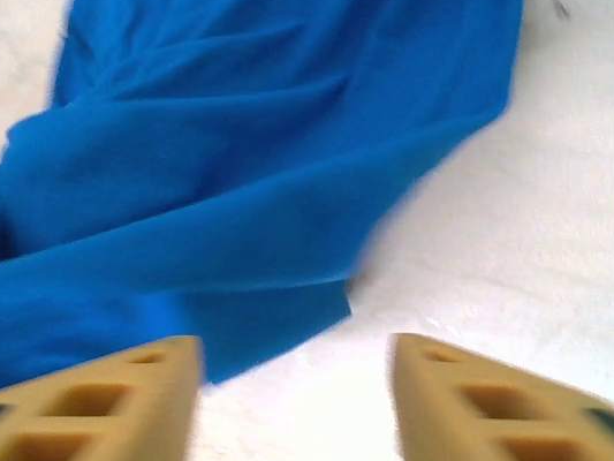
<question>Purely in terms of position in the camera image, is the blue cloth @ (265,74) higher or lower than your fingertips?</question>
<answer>higher</answer>
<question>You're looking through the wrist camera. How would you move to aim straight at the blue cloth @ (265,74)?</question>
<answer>left by 0.8 inches and up by 0.5 inches</answer>
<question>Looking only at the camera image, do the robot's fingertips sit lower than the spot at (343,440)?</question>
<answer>no</answer>
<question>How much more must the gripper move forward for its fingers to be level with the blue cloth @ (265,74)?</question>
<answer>8.0 inches</answer>
